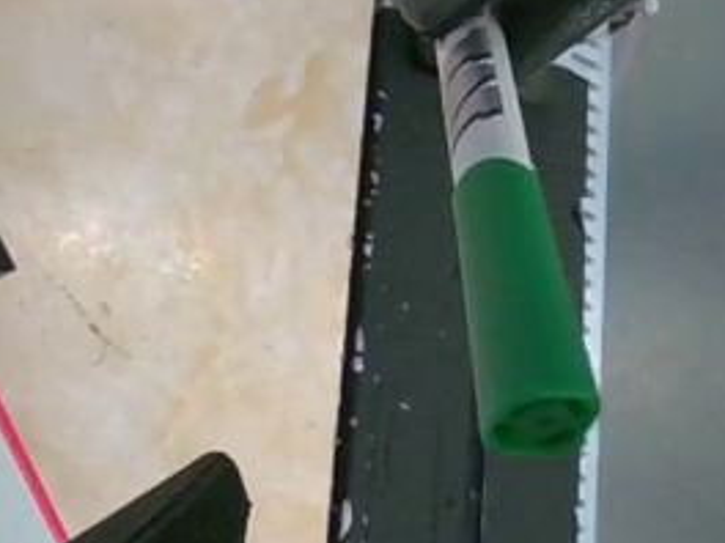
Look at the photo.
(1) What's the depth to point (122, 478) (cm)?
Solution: 39.8
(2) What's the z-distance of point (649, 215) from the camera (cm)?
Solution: 56.4
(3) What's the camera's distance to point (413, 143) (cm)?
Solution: 49.2
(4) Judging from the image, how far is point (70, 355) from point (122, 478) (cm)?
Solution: 4.3
